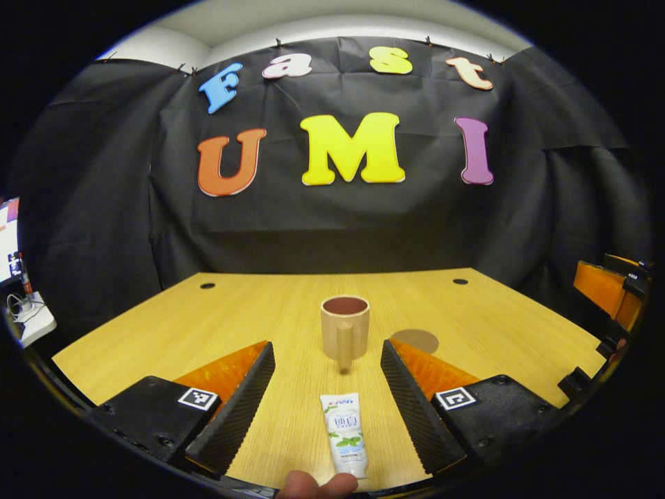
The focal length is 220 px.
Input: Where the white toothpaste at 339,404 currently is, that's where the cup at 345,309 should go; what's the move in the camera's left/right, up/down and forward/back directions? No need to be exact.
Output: 12 millimetres left, 104 millimetres down, 126 millimetres back
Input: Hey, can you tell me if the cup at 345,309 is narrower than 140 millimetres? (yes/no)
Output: Yes
